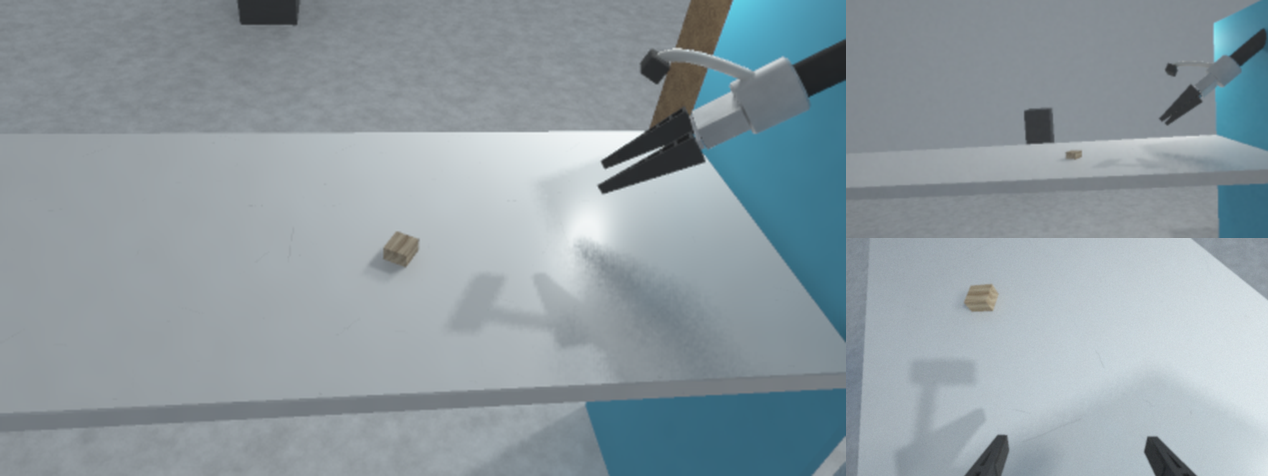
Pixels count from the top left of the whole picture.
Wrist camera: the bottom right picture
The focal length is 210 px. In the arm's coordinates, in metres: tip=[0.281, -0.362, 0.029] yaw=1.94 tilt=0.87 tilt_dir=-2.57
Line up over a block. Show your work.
Block: pixel (980, 297)
Where the gripper would land if lowered vertically: (1090, 455)
Offset right in the image ≈ -0.143 m
Offset up in the image ≈ 0.209 m
Image right, in the arm's axes = (cos(yaw), sin(yaw)) = (cos(1.94), sin(1.94)) = (-0.361, 0.933)
Image up, in the arm's axes = (-sin(yaw), cos(yaw)) = (-0.933, -0.361)
Move = offset right * image right + offset up * image up = -0.143 * (-0.361, 0.933) + 0.209 * (-0.933, -0.361) = (-0.143, -0.209) m
Goal = tip + move = (0.281, -0.362) + (-0.143, -0.209) = (0.138, -0.571) m
Distance to move = sqrt((-0.143)^2 + (-0.209)^2) = 0.253 m
Lined up before moving (within 0.02 m)? 0.253 >= 0.02, so no
